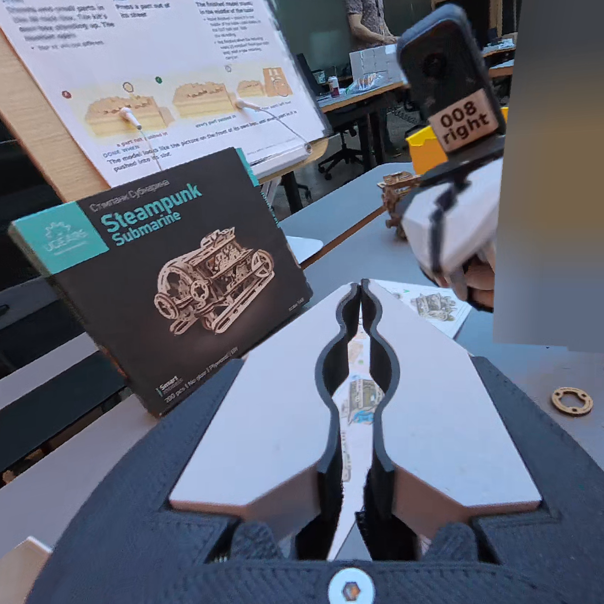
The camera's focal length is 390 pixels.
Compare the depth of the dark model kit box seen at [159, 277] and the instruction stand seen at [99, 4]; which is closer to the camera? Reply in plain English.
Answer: The dark model kit box sits closer.
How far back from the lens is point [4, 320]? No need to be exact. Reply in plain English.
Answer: Point [4, 320] sits about 44 inches away.
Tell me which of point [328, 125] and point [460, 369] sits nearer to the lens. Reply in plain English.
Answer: Looks like point [460, 369].
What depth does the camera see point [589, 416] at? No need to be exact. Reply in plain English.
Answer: 9 inches or so.
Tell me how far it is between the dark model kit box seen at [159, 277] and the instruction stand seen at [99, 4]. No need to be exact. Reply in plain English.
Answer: I'd say 10 inches.
